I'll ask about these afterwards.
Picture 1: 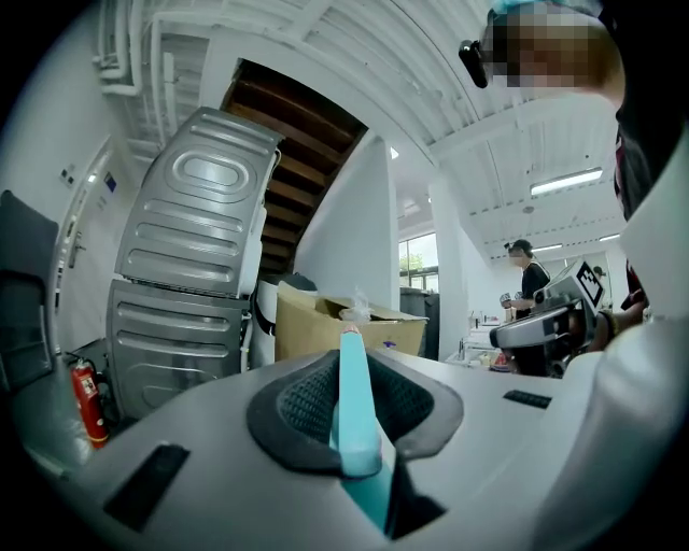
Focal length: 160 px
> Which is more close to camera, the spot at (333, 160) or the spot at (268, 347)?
the spot at (268, 347)
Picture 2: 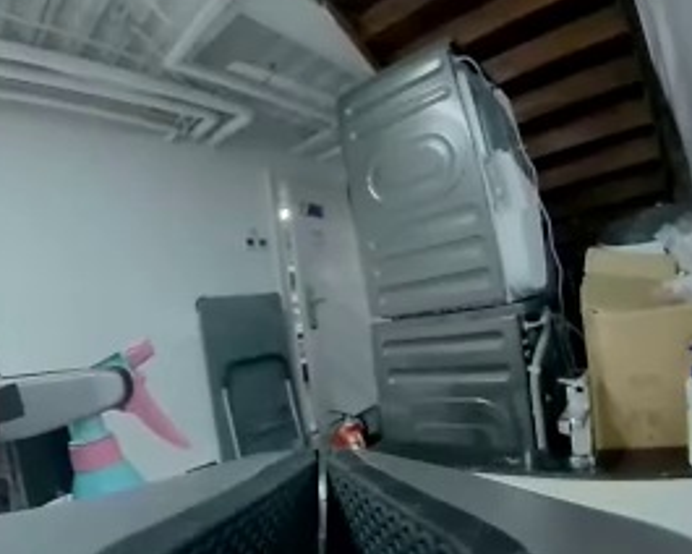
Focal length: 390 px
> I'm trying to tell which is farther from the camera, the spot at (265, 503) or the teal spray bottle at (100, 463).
the teal spray bottle at (100, 463)
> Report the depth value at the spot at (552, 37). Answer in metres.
1.66 metres
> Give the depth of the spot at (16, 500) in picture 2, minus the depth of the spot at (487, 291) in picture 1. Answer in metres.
-4.14 metres
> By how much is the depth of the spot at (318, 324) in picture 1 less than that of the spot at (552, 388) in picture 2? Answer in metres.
0.60 metres
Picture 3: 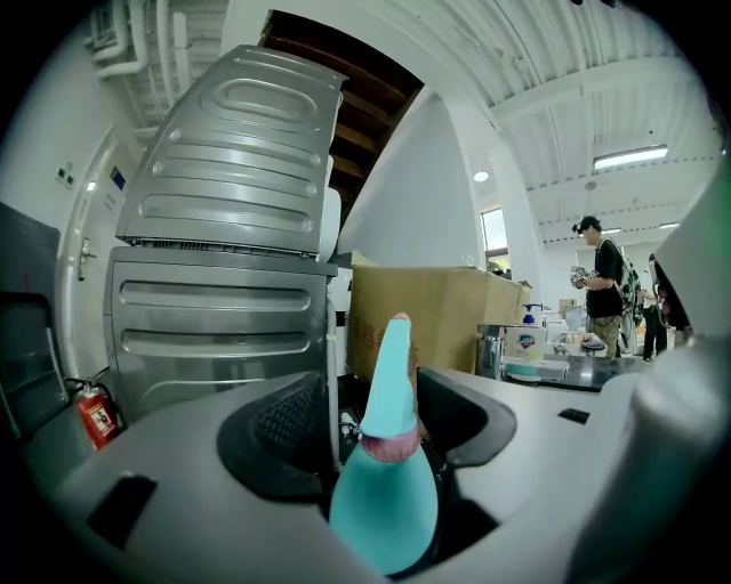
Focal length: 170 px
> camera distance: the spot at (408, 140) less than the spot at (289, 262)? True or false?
false
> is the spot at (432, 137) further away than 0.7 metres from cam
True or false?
true
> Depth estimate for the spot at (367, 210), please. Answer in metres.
1.77 metres
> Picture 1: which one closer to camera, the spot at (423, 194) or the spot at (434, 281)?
the spot at (423, 194)
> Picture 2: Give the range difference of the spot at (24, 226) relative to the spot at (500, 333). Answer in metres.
0.65 metres
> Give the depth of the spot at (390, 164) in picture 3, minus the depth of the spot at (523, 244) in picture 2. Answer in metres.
0.35 metres
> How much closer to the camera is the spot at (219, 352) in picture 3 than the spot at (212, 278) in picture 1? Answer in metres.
0.21 metres
